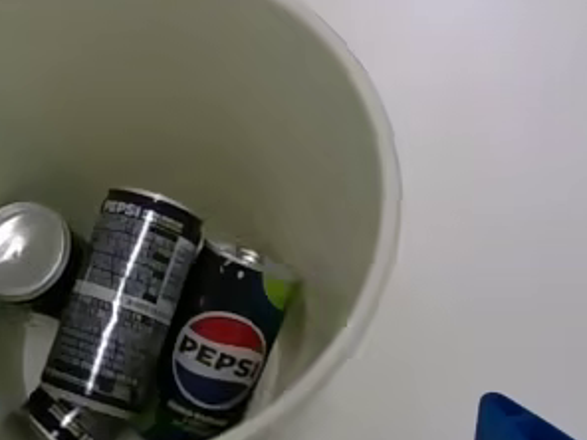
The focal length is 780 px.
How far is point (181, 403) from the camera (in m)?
0.36
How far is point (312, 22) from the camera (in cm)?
28.6
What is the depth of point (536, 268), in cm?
48.0
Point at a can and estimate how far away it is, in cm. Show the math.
Pixel: (28, 250)
Edge pixels: (11, 303), (43, 204)
Apparent size = sqrt((43 - 11)^2 + (303 - 204)^2) = 104 px
Real size: about 5.1 cm
Depth = focal length * real size / apparent size = 780 * 5.1 / 104 = 38.2 cm
